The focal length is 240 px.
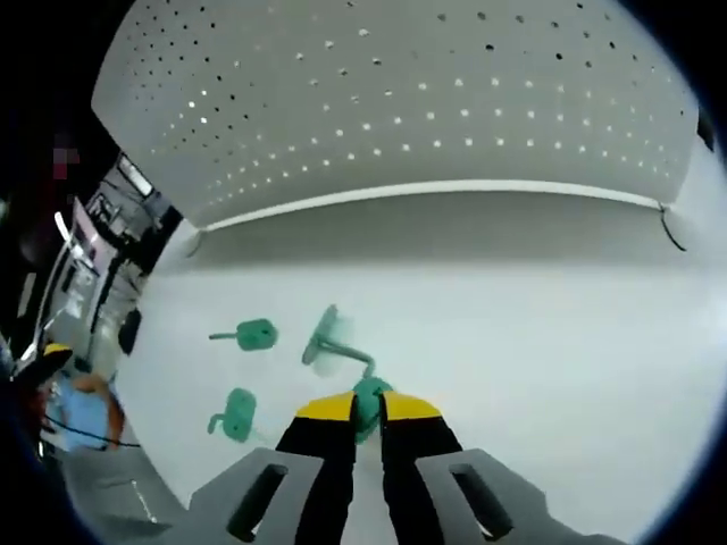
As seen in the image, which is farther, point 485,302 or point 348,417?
point 485,302

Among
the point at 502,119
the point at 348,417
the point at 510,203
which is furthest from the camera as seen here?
the point at 510,203

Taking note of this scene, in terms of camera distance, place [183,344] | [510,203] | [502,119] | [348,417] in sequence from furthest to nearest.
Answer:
[183,344] → [510,203] → [502,119] → [348,417]

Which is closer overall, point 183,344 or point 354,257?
point 354,257

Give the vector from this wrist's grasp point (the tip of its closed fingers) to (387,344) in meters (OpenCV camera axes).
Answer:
(0.001, -0.015, 0.021)

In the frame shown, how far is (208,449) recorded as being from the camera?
143 millimetres

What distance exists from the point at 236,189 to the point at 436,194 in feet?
0.771

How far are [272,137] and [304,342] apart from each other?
185 millimetres

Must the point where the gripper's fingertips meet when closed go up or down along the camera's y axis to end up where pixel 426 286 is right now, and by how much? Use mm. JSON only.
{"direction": "up", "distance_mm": 51}

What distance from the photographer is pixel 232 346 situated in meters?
0.194

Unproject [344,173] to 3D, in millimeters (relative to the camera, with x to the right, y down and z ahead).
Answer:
(-22, -102, 212)

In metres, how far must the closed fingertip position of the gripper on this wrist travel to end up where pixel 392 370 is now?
0.012

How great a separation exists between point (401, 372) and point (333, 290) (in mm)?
84

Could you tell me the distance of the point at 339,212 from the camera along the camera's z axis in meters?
0.235

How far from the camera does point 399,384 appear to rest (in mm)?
133

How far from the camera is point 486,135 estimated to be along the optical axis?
14.3 centimetres

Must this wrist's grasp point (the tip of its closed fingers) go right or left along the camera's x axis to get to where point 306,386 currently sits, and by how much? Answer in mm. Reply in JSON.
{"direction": "left", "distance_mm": 54}

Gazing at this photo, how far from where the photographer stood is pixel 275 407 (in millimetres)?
149

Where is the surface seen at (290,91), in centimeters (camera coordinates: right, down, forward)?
(-6.2, -15.1, 14.0)

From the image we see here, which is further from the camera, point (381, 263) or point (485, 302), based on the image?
point (381, 263)

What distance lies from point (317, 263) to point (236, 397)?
0.442 feet

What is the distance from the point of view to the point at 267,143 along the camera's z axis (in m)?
0.190

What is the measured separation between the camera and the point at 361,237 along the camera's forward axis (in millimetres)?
205

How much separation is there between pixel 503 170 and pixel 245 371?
0.907 ft

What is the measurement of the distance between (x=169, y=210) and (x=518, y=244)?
9.427 ft

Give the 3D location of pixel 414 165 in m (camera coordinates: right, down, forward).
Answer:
(0.040, -0.100, 0.188)

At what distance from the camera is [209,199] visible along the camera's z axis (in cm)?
27.9
